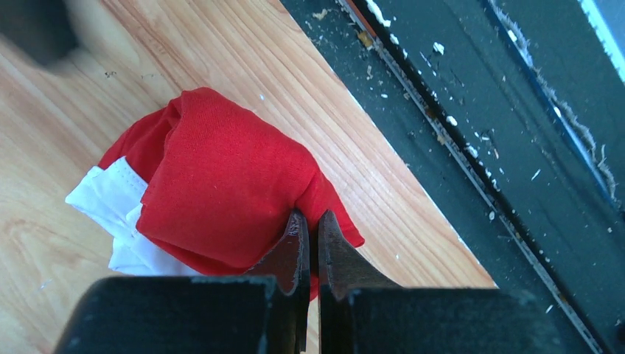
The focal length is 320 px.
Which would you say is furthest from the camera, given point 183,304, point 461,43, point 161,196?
point 461,43

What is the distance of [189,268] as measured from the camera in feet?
0.47

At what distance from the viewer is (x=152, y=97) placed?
0.503 ft

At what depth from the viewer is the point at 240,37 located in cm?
16.0

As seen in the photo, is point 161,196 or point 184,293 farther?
point 161,196

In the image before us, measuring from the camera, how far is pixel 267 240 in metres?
0.13

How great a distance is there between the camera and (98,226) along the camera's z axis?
152mm

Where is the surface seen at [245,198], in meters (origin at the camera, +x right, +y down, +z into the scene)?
(-0.029, 0.007, 0.126)

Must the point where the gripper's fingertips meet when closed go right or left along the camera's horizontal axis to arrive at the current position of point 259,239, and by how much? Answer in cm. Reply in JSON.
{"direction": "left", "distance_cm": 2.3}

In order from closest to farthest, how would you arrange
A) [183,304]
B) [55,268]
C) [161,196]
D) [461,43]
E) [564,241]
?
1. [183,304]
2. [161,196]
3. [55,268]
4. [461,43]
5. [564,241]

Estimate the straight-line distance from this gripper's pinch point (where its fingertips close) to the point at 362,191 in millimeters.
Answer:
43

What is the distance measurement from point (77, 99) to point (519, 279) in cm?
29.6

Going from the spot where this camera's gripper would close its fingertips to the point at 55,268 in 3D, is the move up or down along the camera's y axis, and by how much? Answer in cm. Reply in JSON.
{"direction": "down", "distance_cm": 2.4}

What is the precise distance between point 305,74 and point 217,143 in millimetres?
72

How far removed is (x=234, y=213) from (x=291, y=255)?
1.72 inches

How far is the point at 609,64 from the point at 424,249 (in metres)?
0.18

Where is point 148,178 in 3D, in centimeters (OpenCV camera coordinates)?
(-7.2, -0.1, 13.5)

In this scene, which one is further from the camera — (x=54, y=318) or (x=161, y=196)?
(x=54, y=318)

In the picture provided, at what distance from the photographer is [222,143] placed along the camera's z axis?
0.394 ft

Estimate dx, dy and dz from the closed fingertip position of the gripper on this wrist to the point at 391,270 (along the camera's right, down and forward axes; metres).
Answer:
(0.045, 0.036, 0.039)

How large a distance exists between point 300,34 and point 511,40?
0.13 m

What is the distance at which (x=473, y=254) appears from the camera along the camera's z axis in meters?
0.20

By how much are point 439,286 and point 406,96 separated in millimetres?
121

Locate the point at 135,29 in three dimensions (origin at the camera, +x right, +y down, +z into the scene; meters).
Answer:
(-0.087, -0.072, 0.150)

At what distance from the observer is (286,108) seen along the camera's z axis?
0.17 metres

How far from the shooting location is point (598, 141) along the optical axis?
211 millimetres

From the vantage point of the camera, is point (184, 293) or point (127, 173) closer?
point (184, 293)
